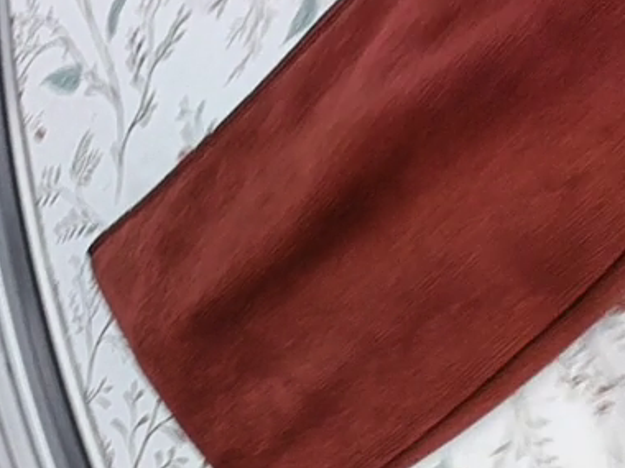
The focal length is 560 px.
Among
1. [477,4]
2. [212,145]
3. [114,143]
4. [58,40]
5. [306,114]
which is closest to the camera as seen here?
[477,4]

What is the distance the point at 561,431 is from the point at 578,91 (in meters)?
0.109

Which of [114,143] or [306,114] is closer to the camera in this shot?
[306,114]

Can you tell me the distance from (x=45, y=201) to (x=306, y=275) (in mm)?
161

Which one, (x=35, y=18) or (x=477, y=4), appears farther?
(x=35, y=18)

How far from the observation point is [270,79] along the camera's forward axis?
0.201m

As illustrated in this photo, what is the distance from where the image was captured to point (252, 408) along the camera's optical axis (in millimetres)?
200

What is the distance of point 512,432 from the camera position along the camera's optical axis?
0.171 meters

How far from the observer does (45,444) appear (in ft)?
0.888

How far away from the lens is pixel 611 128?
149mm

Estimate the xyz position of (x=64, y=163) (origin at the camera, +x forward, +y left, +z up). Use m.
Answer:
(0.260, 0.124, 0.035)

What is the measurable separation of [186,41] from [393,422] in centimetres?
17.5

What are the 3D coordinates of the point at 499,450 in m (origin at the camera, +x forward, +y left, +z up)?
(0.173, -0.062, -0.074)

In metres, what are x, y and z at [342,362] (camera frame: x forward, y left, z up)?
(0.185, -0.010, -0.043)

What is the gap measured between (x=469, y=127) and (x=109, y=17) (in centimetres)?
18.8

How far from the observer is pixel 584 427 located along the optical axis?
6.33 inches

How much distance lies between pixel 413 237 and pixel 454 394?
53mm

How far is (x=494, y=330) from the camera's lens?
0.546ft

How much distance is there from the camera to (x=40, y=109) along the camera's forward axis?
0.890 feet

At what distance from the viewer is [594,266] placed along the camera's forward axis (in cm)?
15.2

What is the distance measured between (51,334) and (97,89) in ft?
0.420

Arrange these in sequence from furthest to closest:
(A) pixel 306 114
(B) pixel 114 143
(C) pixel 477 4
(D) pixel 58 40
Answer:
(D) pixel 58 40, (B) pixel 114 143, (A) pixel 306 114, (C) pixel 477 4

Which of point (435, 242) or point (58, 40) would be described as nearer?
point (435, 242)
